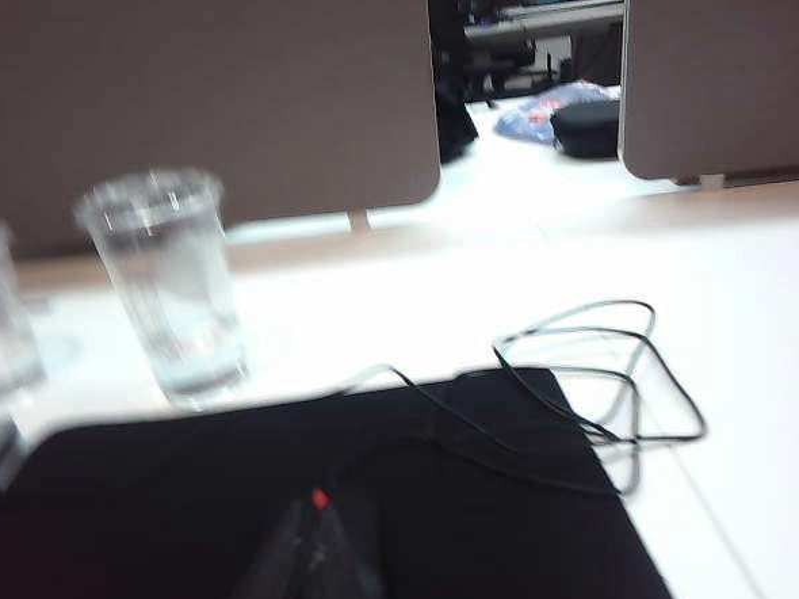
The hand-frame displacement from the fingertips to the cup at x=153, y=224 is 13.0 centimetres to the left, 7.9 centimetres down and 27.4 centimetres forward.
